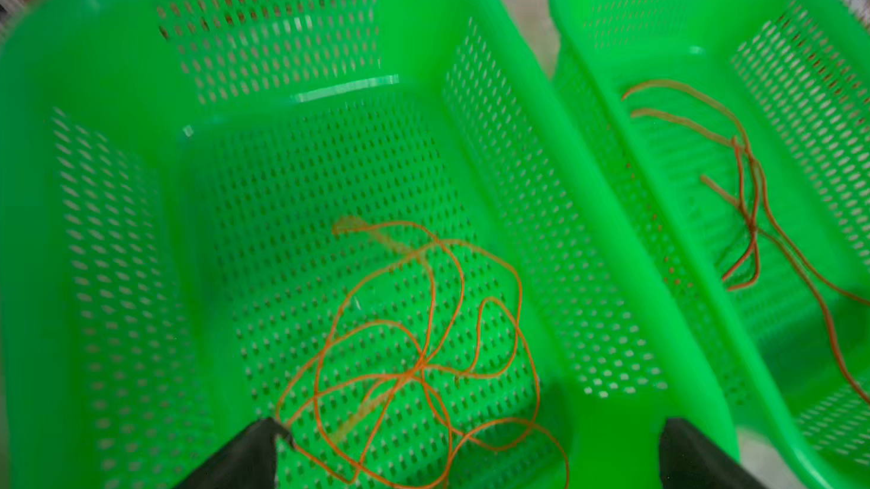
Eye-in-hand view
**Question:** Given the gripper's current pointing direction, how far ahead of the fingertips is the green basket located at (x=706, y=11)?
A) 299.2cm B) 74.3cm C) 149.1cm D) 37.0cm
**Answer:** D) 37.0cm

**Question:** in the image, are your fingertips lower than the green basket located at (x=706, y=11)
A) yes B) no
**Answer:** A) yes

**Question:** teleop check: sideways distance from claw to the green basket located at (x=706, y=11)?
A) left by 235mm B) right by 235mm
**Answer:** B) right by 235mm

